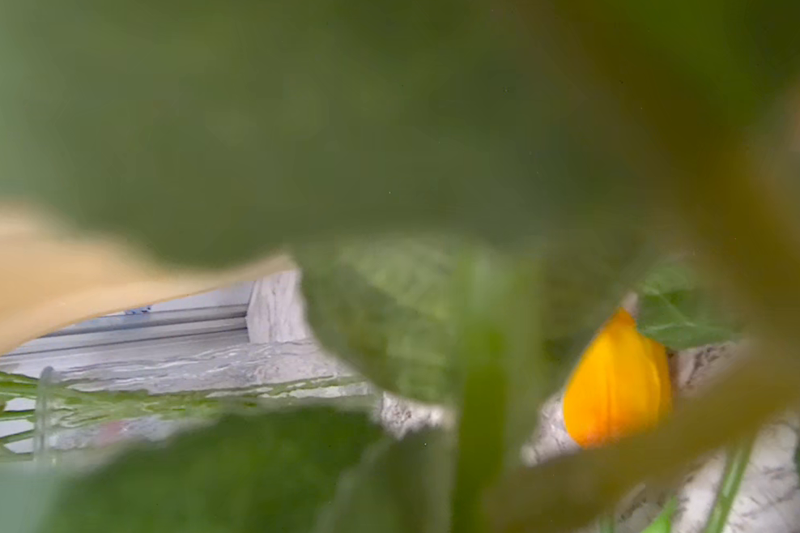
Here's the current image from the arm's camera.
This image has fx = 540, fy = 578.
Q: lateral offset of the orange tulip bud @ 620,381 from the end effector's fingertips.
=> 0.054 metres right.
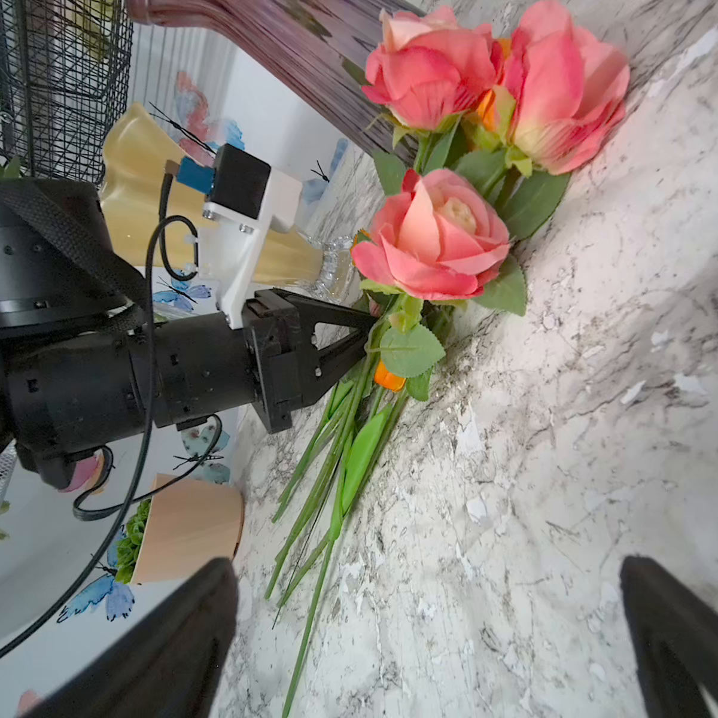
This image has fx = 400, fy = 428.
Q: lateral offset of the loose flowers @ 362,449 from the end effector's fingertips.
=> 0.045 metres left.
